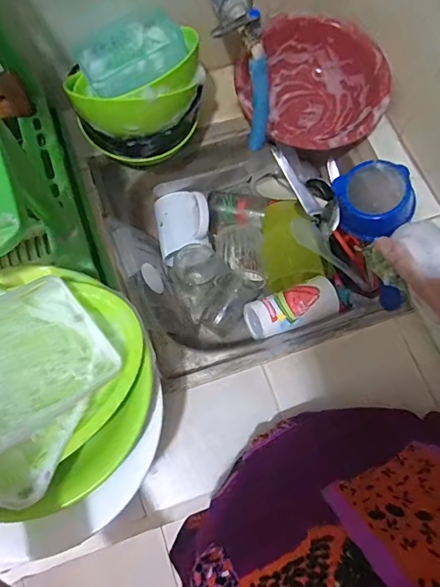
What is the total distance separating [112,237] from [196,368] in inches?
8.70

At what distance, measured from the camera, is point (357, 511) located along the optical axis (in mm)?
290

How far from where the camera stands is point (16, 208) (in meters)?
0.311

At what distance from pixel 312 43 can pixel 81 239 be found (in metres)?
0.492

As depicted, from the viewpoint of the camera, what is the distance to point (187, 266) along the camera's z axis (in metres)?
0.675

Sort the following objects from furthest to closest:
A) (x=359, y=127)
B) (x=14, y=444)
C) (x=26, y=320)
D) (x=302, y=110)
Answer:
(x=302, y=110), (x=359, y=127), (x=26, y=320), (x=14, y=444)

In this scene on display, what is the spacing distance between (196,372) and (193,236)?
206 mm

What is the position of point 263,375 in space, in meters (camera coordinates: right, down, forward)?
(0.059, 0.110, 0.571)

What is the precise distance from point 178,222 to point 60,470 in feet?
1.307

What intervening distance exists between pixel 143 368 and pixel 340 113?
1.792ft

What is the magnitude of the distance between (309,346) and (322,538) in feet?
1.049

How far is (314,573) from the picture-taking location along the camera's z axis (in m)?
0.261

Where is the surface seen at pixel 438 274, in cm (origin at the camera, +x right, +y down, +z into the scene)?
(21.3, -1.8, 41.2)

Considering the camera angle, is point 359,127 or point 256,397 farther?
point 359,127

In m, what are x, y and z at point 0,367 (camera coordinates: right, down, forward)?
(-0.190, 0.064, 0.365)

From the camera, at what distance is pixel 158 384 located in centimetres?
42.6

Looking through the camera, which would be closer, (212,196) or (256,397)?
(256,397)

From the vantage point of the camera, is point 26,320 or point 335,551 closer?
point 335,551

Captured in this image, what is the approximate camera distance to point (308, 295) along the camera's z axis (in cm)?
63.2

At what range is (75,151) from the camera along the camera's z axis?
0.661m

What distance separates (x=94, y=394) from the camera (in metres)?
0.389

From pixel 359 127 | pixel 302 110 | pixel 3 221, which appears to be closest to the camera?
pixel 3 221

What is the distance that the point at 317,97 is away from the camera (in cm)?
69.7
